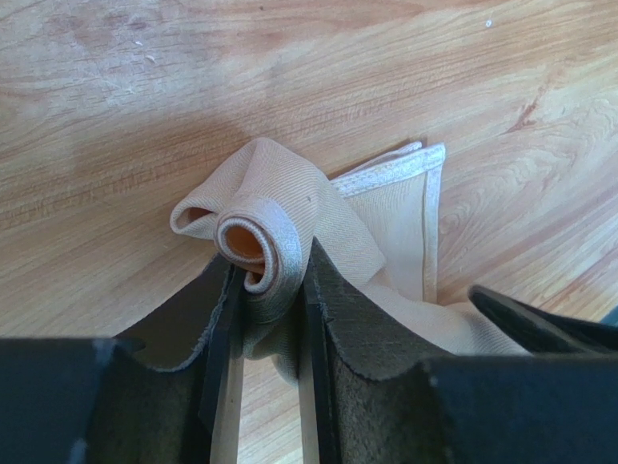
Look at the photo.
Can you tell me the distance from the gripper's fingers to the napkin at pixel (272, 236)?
0.038 m in a straight line.
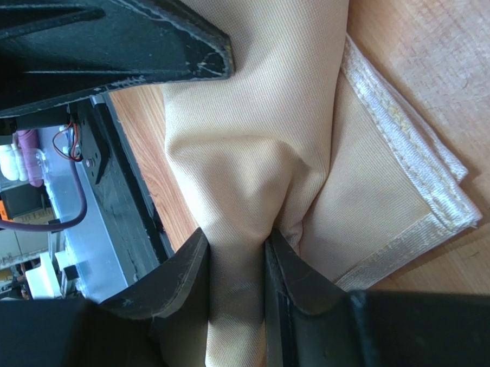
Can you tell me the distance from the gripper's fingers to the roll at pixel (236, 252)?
0.029 m in a straight line.
